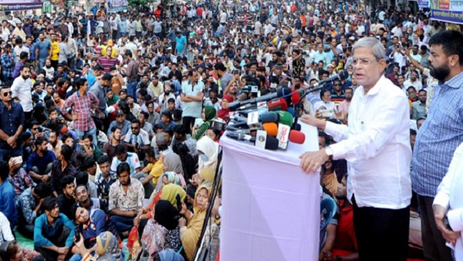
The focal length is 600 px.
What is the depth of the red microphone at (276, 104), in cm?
325.4
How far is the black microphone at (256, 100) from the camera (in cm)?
327.9
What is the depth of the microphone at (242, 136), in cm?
289.8
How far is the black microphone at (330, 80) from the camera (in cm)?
333.5
